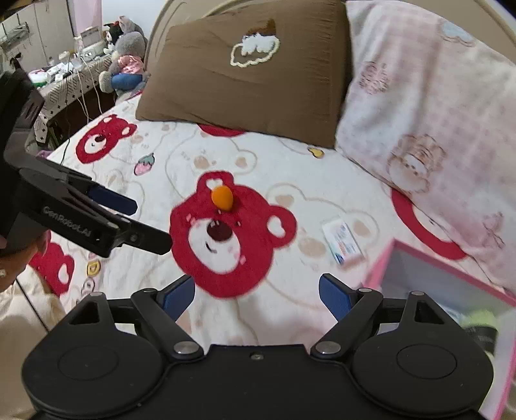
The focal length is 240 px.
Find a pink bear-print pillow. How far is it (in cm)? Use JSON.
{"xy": [429, 107], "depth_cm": 30.3}
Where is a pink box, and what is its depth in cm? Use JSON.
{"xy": [381, 275], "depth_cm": 24.5}
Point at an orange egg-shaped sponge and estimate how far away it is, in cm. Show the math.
Pixel: (222, 198)
Edge pixels: (222, 185), (222, 210)
Size in the image = 210 - 185 = 25 px
Physical size ≈ 4.7 cm
Distance = focal length * physical size / size in the image = 240 * 4.7 / 25 = 45.1 cm
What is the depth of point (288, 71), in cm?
42.8
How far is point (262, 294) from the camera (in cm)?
35.9
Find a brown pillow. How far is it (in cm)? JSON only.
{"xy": [252, 65], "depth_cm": 46.3}
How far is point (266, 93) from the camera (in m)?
0.477
